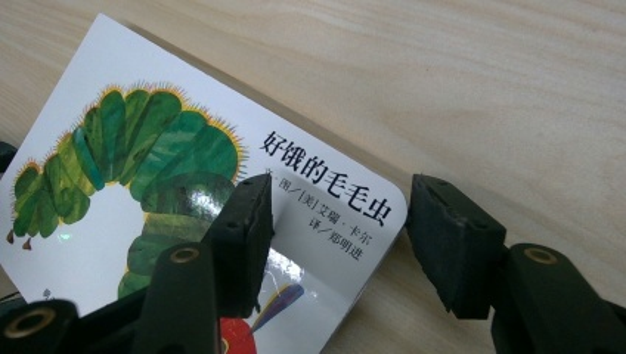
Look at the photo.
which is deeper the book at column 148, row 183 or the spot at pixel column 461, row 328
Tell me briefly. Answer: The book at column 148, row 183, I'd say.
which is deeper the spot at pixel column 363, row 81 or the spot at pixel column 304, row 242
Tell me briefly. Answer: The spot at pixel column 363, row 81, I'd say.
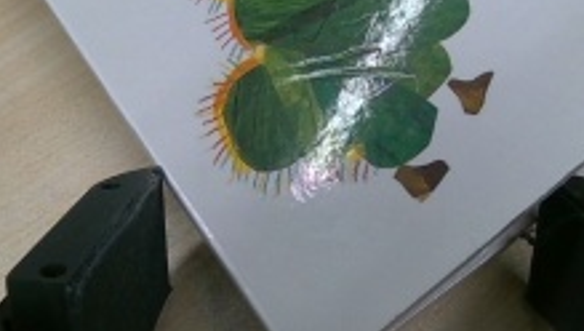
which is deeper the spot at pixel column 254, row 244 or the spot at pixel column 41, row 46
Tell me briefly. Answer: The spot at pixel column 41, row 46, I'd say.
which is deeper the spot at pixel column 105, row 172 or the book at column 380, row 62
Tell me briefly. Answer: The spot at pixel column 105, row 172, I'd say.
